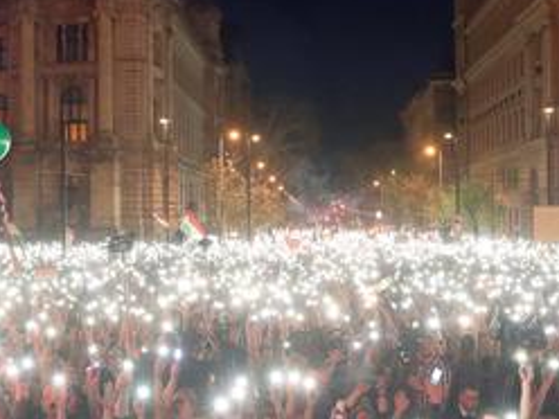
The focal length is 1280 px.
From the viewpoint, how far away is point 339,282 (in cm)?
2534

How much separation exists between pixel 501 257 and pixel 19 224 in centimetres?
4244

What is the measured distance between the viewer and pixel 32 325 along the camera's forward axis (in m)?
15.8

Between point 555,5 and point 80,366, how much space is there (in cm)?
5447

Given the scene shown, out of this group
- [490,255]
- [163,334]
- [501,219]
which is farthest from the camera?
[501,219]

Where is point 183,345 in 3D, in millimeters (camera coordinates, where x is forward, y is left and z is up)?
(16728, 1256, -1781)

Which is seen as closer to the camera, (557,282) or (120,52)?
(557,282)

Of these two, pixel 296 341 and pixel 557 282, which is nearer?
pixel 296 341

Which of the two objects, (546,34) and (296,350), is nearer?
(296,350)

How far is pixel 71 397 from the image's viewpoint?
39.6 feet

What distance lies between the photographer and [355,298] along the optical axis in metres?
23.2

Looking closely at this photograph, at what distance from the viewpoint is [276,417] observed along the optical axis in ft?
34.7

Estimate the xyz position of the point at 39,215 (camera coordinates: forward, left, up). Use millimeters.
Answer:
(72511, 13756, -336)

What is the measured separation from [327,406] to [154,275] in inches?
706

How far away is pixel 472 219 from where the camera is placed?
7719cm

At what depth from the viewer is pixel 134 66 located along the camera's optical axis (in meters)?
72.9

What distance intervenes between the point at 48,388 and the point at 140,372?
2270 millimetres

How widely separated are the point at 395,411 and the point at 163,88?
68440 millimetres

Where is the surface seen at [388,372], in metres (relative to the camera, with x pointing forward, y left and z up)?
(12.91, -1.07, -1.62)

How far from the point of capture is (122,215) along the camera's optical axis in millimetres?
72112

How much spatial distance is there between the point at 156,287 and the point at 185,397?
14.4m

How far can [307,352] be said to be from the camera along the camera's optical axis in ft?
51.0

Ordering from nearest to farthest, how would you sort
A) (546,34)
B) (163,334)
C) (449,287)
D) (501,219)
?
(163,334) → (449,287) → (546,34) → (501,219)
